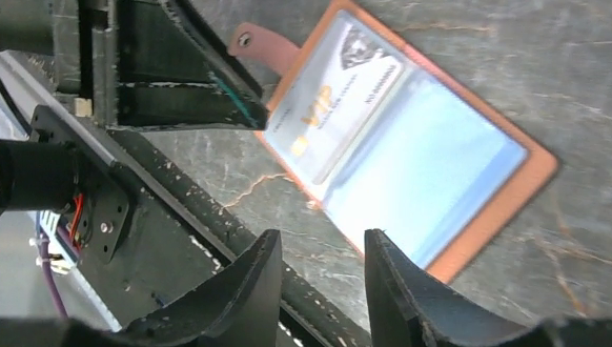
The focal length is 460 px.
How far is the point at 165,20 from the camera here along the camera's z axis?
8.53 inches

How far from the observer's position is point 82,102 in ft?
0.696

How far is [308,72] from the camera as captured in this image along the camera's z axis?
0.279 m

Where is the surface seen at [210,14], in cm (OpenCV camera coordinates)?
(-7.0, -11.8, 34.3)

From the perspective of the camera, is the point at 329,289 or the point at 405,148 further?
the point at 329,289

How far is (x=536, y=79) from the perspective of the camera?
0.207 metres

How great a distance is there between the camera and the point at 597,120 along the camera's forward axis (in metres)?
0.191

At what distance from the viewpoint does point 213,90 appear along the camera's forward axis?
24.0 centimetres

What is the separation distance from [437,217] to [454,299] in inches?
5.67

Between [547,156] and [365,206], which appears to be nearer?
[547,156]

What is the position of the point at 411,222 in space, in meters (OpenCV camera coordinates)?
(0.055, 0.026, 0.233)

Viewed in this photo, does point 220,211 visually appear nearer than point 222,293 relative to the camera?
No

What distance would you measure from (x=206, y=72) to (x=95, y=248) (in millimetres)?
250

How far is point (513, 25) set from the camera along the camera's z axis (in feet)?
0.702

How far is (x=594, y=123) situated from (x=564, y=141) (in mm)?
14

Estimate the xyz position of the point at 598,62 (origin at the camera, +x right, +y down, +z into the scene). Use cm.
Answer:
(12.7, -4.8, 19.2)

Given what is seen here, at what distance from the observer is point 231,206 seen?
322 mm

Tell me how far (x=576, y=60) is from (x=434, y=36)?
0.229 feet

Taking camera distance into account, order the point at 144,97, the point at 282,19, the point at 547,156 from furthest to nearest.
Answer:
the point at 282,19
the point at 144,97
the point at 547,156

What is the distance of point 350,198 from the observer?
0.841ft

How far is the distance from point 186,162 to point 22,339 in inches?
12.95

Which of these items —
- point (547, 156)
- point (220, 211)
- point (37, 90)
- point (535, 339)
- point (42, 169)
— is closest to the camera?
point (535, 339)

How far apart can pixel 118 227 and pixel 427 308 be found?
35.7 centimetres
